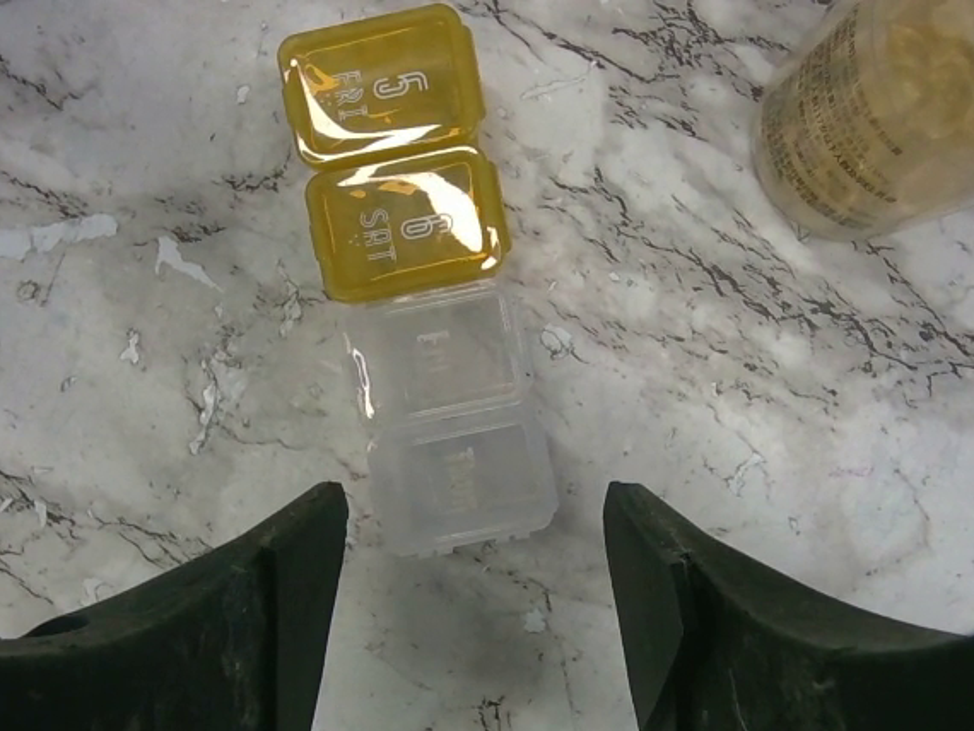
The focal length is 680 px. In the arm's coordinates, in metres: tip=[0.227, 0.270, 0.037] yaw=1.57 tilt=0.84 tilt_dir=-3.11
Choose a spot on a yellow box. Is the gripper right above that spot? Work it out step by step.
Yellow box: at (378, 86)
Where the gripper would land: (475, 494)
Gap right in the image: about -0.019 m
Gap up in the image: about 0.088 m
Image right, in the arm's axes = (cos(yaw), sin(yaw)) = (cos(1.57), sin(1.57)) = (0.001, 1.000)
Image up, in the arm's axes = (-sin(yaw), cos(yaw)) = (-1.000, 0.001)
Move = gap right * image right + gap up * image up = -0.019 * (0.001, 1.000) + 0.088 * (-1.000, 0.001) = (-0.088, -0.019) m
Goal = tip + move = (0.227, 0.270) + (-0.088, -0.019) = (0.139, 0.251) m
Length of the move = sqrt((-0.088)^2 + (-0.019)^2) = 0.090 m
Lined up (within 0.02 m)? 0.090 >= 0.02, so no
